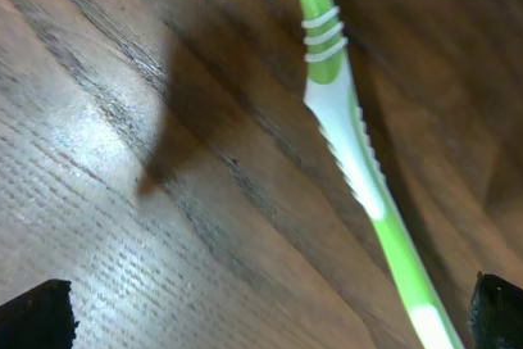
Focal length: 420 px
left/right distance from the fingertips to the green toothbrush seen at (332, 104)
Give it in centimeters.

Right: 1.7 centimeters

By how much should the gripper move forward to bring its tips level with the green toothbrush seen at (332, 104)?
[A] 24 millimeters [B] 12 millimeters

A

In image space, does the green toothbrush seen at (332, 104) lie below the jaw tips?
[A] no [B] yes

A

